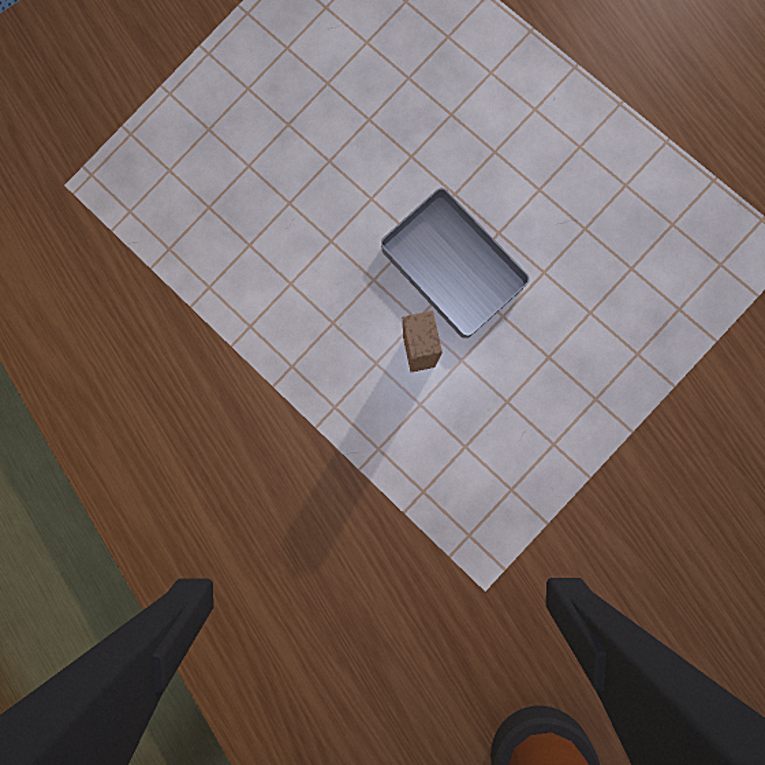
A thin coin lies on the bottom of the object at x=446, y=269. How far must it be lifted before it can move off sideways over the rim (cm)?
1.7 centimetres.

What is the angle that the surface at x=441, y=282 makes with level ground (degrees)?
0°.

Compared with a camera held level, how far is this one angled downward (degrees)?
85°.

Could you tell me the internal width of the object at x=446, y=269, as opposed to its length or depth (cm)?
7.8 centimetres.

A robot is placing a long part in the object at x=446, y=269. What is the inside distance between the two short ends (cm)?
12.0 centimetres.

